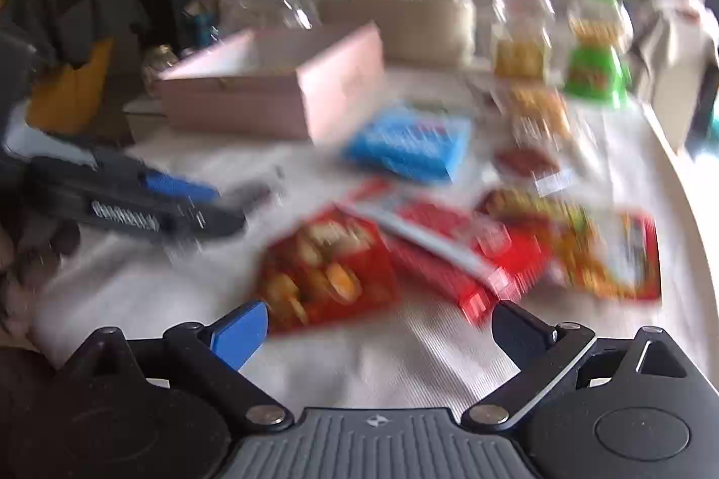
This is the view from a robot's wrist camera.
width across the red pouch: 0.078 metres
